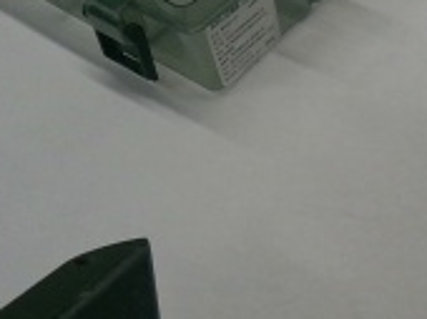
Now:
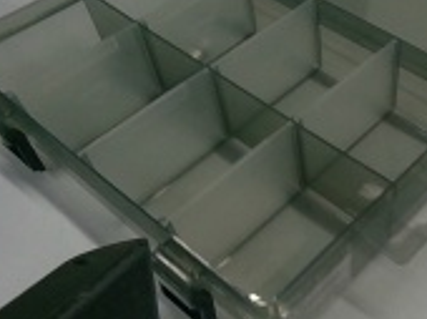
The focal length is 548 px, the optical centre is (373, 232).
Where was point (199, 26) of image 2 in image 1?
out of view
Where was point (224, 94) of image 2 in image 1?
out of view
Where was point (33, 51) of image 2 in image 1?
out of view
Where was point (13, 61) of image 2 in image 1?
out of view
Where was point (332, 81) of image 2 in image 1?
out of view
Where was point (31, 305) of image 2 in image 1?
on the gripper
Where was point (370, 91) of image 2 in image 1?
out of view
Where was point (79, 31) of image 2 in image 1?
out of view
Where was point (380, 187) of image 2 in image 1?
out of view
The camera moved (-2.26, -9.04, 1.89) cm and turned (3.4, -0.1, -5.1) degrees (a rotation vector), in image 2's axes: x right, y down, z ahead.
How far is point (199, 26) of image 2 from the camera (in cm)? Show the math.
Match in image 1: out of view, so can't triangulate
Estimated depth ≈ 27.0 cm
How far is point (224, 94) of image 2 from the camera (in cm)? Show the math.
Match in image 1: out of view, so can't triangulate
Estimated depth ≈ 23.0 cm
